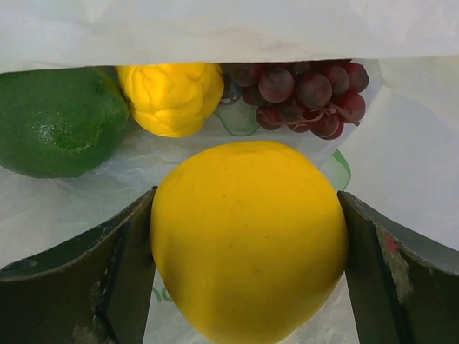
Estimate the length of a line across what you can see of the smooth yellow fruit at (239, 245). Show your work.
Actual size: about 7.1 cm
Edge pixels: (168, 291), (332, 188)
Size in the image = sqrt((332 - 168)^2 + (291 - 188)^2) = 194 px
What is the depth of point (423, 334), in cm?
7.2
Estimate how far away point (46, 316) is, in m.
0.062
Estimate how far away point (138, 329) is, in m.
0.111
